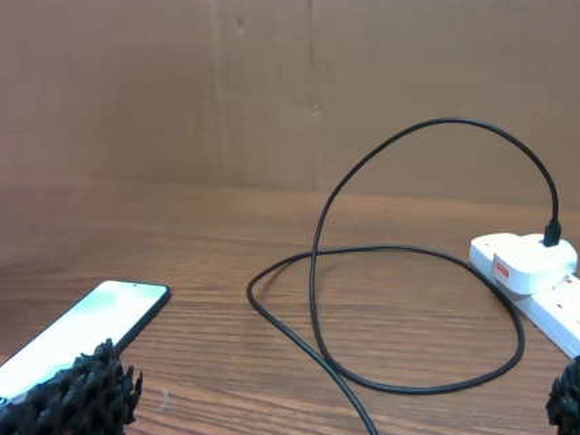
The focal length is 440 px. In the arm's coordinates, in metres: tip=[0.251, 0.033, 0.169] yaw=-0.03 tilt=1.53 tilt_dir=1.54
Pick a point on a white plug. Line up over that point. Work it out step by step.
White plug: at (529, 260)
Where the gripper would land: below the image
Gap right in the image ≈ 0.150 m
Gap up in the image ≈ 0.252 m
Image right, in the arm's axes = (cos(yaw), sin(yaw)) = (cos(-0.03), sin(-0.03)) = (1.000, -0.030)
Image up, in the arm's axes = (-sin(yaw), cos(yaw)) = (0.030, 1.000)
Move = gap right · image right + gap up · image up = 0.150 · (1.000, -0.030) + 0.252 · (0.030, 1.000) = (0.158, 0.247) m
Target = tip + move = (0.251, 0.033) + (0.158, 0.247) = (0.409, 0.280) m
Length of the move = √(0.158² + 0.247²) = 0.293 m
Lined up to begin with (within 0.02 m)? 0.293 ≥ 0.02, so no
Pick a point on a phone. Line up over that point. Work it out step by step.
Phone: at (62, 346)
Where the gripper would land: below the image
Gap right in the image ≈ -0.236 m
Gap up in the image ≈ 0.192 m
Image right, in the arm's axes = (cos(yaw), sin(yaw)) = (cos(-0.03), sin(-0.03)) = (1.000, -0.030)
Image up, in the arm's axes = (-sin(yaw), cos(yaw)) = (0.030, 1.000)
Move = gap right · image right + gap up · image up = -0.236 · (1.000, -0.030) + 0.192 · (0.030, 1.000) = (-0.230, 0.199) m
Target = tip + move = (0.251, 0.033) + (-0.230, 0.199) = (0.021, 0.232) m
Length of the move = √((-0.230)² + 0.199²) = 0.304 m
Lined up to begin with (within 0.02 m)? 0.304 ≥ 0.02, so no
